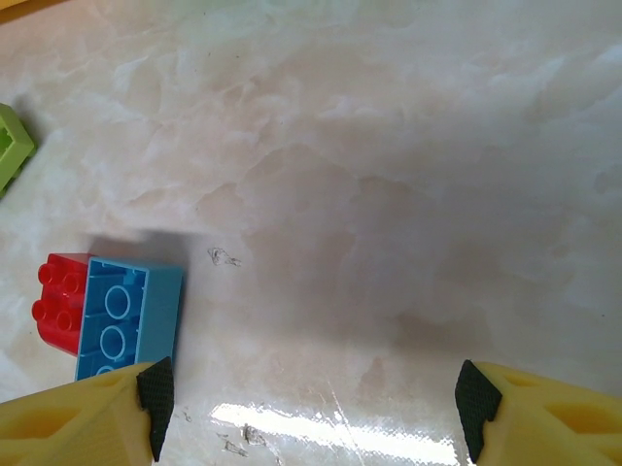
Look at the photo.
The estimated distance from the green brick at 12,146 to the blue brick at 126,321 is 4.5 inches.
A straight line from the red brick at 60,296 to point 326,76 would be 5.6 inches long.
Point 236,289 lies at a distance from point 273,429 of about 2.2 inches.
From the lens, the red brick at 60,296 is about 6.4 inches away.
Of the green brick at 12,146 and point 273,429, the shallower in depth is point 273,429.
